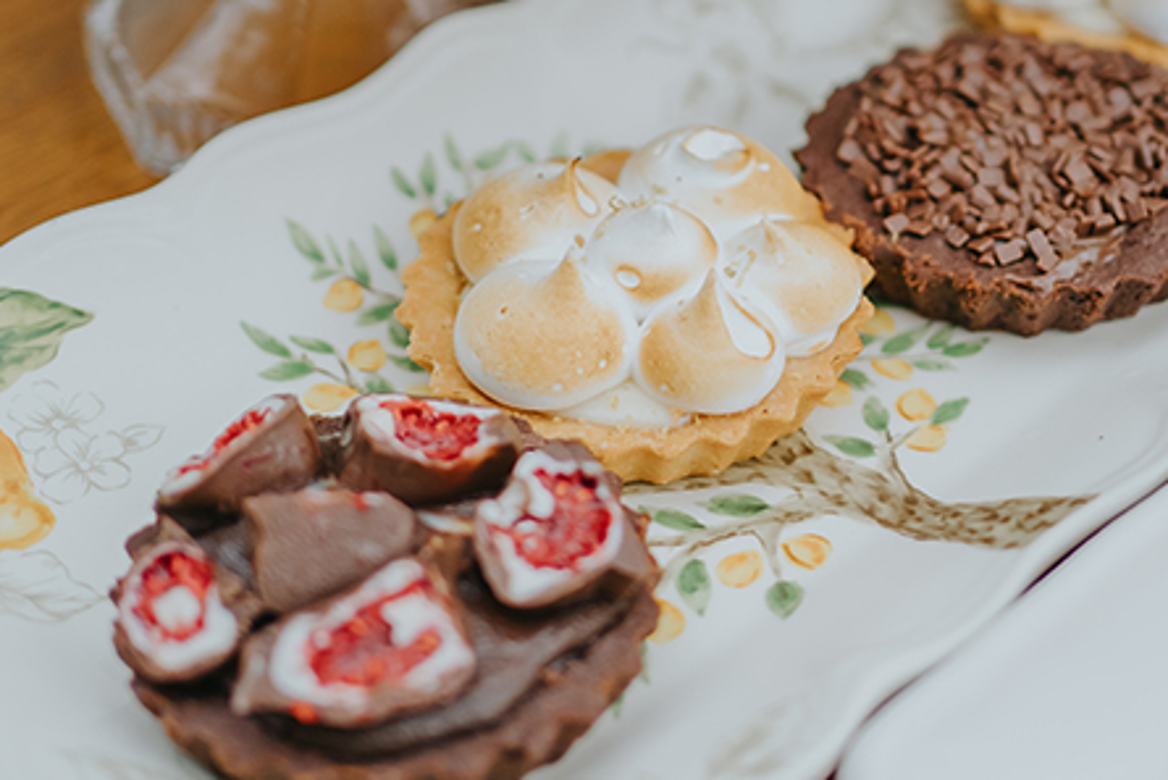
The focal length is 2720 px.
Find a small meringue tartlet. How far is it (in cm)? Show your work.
Position in the image: (641, 303)
Opposite edges: (405, 298), (867, 308)
Size in pixels = sqrt((867 - 405)^2 + (308 - 298)^2) = 462 px
Real size: about 8.3 cm
Distance from the camera = focal length * real size / size in pixels = 2720 * 8.3 / 462 = 48.9 cm
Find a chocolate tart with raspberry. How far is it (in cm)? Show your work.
Position in the image: (381, 602)
Opposite edges: (114, 623), (654, 576)
Size in pixels = sqrt((654 - 114)^2 + (623 - 576)^2) = 542 px
Real size: about 8.4 cm
Distance from the camera = focal length * real size / size in pixels = 2720 * 8.4 / 542 = 42.2 cm
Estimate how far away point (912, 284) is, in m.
0.515
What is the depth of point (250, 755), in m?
0.412
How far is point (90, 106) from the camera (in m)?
0.587
